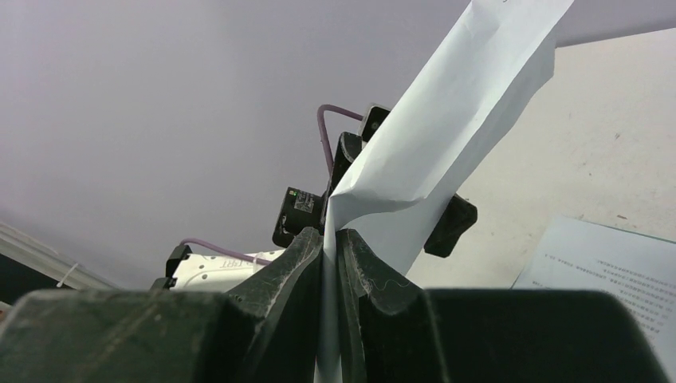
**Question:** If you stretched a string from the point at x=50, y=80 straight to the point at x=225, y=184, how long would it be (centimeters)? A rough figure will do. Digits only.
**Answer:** 36

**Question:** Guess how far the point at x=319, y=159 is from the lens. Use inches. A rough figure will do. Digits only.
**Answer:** 31

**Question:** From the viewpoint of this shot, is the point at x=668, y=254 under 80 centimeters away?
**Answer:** yes

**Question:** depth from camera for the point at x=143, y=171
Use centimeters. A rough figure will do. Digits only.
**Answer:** 69

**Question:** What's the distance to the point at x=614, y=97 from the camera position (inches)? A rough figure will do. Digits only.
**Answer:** 23

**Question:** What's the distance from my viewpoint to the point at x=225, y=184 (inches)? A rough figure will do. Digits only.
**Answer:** 29

